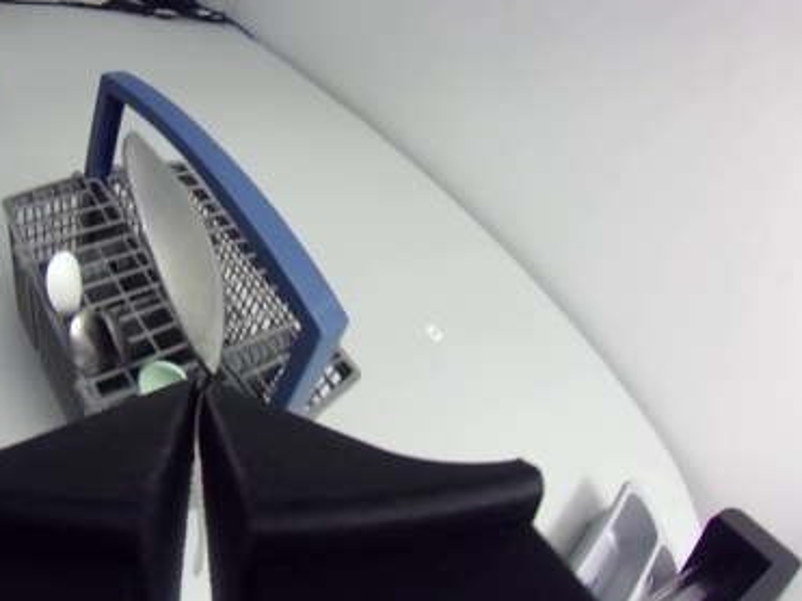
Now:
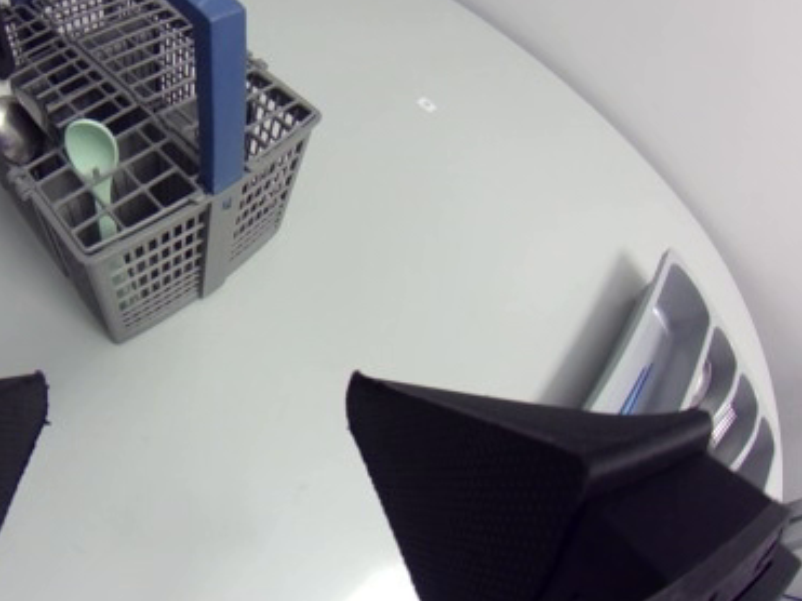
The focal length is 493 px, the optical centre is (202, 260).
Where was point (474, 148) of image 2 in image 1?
[470, 378]
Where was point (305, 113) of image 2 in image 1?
[349, 372]
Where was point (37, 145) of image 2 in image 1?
[106, 359]
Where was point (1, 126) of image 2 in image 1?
[77, 334]
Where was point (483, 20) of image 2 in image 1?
[496, 241]
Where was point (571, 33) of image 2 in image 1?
[576, 263]
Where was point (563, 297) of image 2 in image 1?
hidden
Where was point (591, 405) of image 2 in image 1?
out of view
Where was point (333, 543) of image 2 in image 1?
out of view
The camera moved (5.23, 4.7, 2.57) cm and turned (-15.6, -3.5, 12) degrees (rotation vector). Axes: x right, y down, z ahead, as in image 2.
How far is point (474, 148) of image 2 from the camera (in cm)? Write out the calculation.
Match in image 1: (470, 378)
Lens distortion: too large to triangulate
Estimated depth ≈ 41.4 cm
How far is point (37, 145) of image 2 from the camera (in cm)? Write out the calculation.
Match in image 1: (106, 359)
Lens distortion: too large to triangulate
Estimated depth ≈ 23.2 cm
